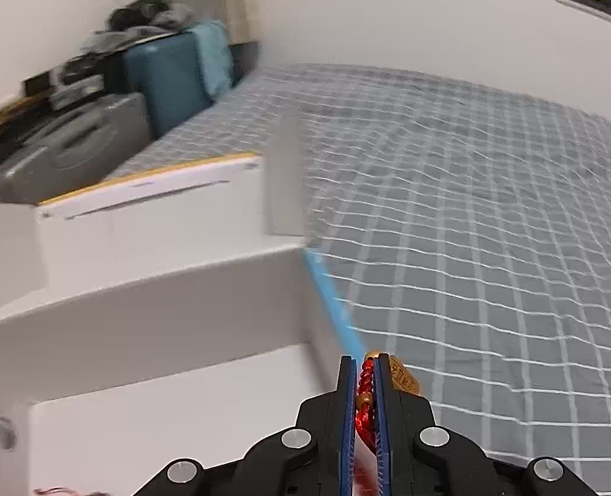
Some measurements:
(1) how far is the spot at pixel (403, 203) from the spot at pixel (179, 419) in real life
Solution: ~0.451 metres.
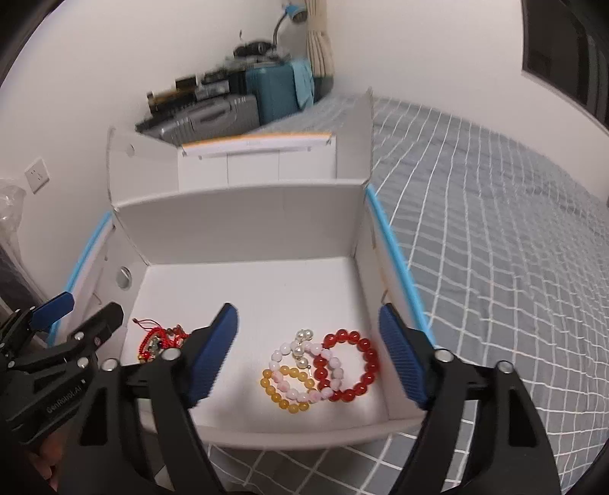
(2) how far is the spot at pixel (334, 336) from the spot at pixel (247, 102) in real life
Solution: ~0.872 metres.
